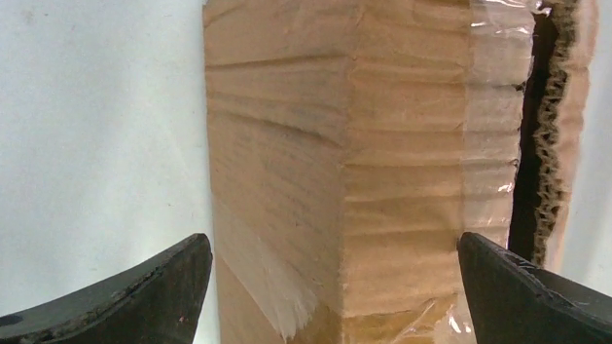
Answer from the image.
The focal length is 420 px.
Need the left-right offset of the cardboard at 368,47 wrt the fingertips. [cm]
right by 1.1 centimeters
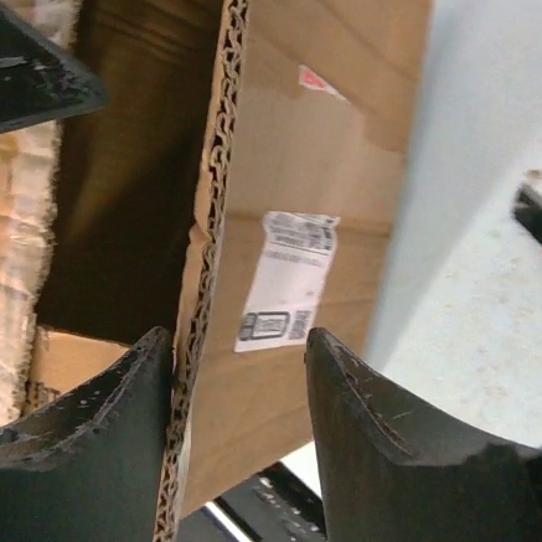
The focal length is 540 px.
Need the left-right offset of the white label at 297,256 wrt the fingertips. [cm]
right by 2.4 centimeters
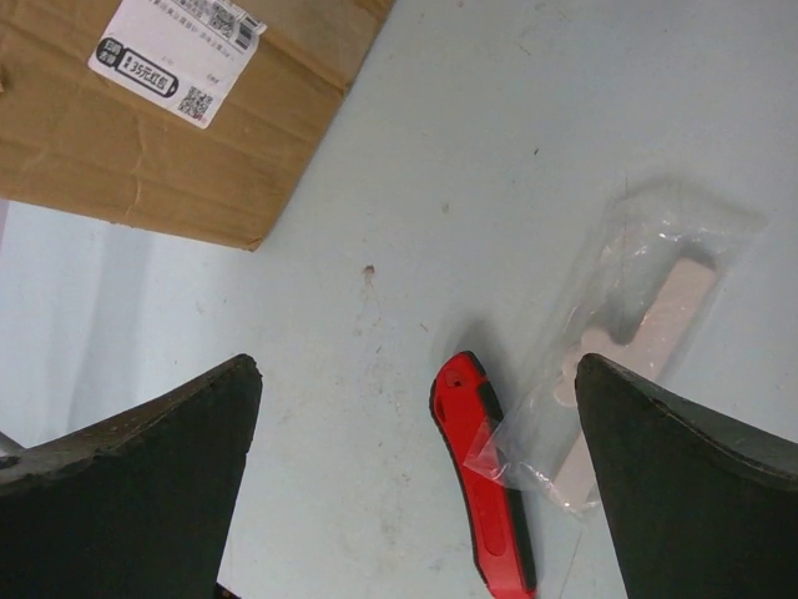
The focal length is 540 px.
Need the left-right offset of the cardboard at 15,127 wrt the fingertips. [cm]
left by 19.0 centimeters
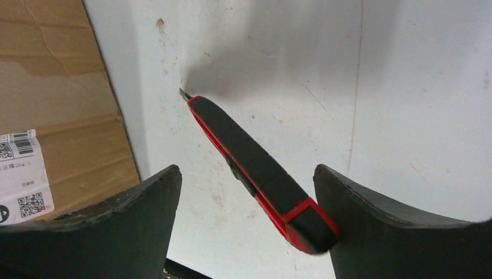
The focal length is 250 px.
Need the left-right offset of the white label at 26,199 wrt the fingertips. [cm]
left by 17.8 centimeters
